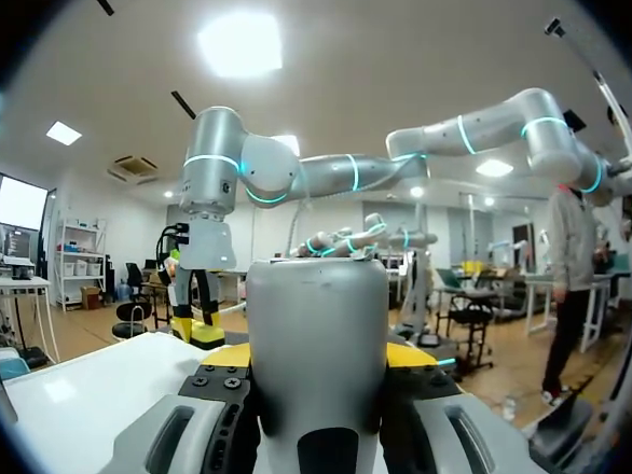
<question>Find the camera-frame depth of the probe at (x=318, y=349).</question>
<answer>Approximately 6.4 centimeters</answer>
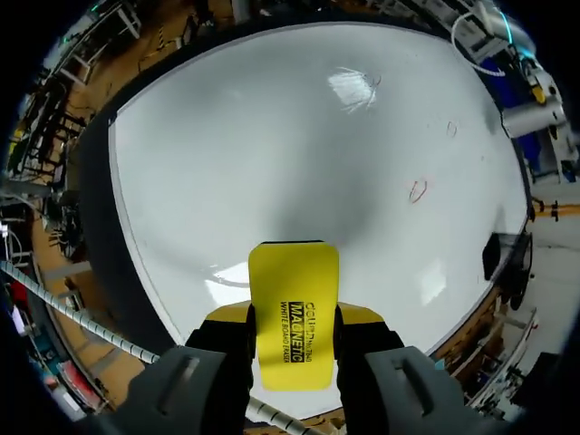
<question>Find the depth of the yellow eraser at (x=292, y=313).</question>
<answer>Approximately 9.1 centimeters</answer>
